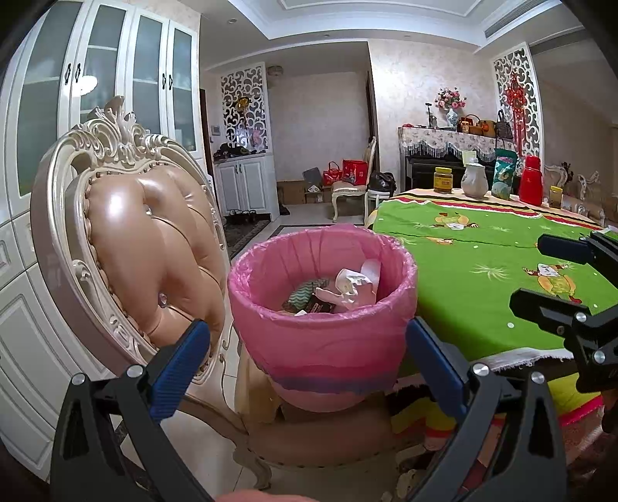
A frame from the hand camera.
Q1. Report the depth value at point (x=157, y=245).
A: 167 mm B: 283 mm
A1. B: 283 mm

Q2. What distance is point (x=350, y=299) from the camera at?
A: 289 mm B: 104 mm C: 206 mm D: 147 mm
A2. A: 289 mm

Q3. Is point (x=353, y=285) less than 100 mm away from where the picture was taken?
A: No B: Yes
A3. A: No

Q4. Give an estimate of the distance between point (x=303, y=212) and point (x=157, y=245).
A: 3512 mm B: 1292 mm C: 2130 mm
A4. A: 3512 mm

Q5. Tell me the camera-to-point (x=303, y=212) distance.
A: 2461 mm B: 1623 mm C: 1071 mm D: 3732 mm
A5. D: 3732 mm

